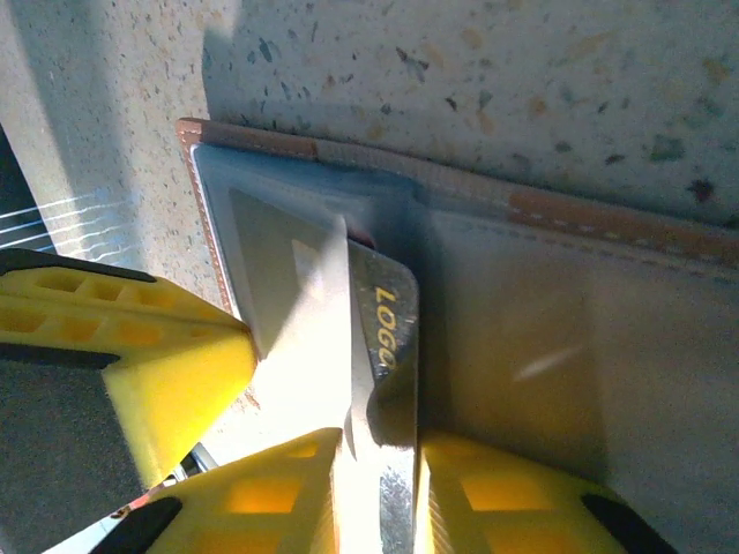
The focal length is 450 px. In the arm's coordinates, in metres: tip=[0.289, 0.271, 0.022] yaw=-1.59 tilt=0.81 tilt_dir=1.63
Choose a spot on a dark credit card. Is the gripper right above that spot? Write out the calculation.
Dark credit card: pixel (387, 335)
Where the gripper would land: (377, 449)
Offset right in the image ≈ 0.002 m
Offset up in the image ≈ 0.030 m
Image right, in the arm's axes = (cos(yaw), sin(yaw)) = (cos(-1.59), sin(-1.59)) = (-0.019, -1.000)
Image up, in the arm's axes = (-sin(yaw), cos(yaw)) = (1.000, -0.019)
Move = offset right · image right + offset up · image up = 0.002 · (-0.019, -1.000) + 0.030 · (1.000, -0.019) = (0.030, -0.003) m
New position = tip + move = (0.289, 0.271) + (0.030, -0.003) = (0.319, 0.268) m
Distance to move = √(0.030² + (-0.003)²) = 0.030 m
Lined up (within 0.02 m)? 0.030 ≥ 0.02, so no
